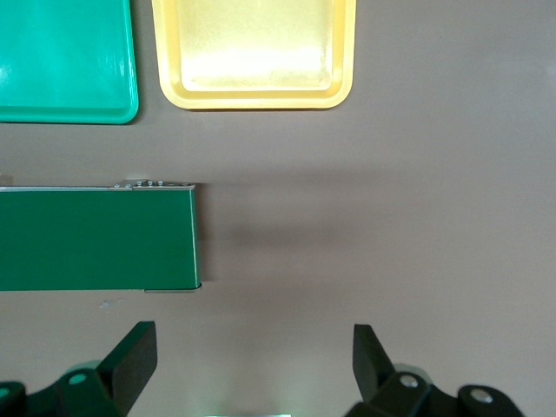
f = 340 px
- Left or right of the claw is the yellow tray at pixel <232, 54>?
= left
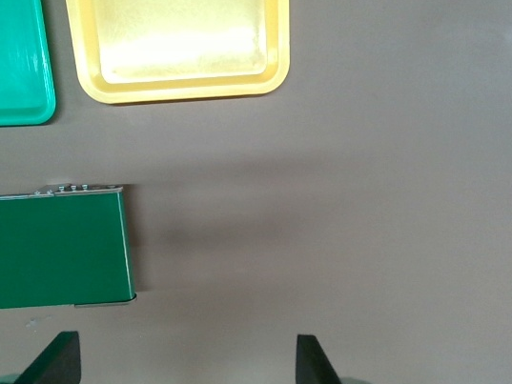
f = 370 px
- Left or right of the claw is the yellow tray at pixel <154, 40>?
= left
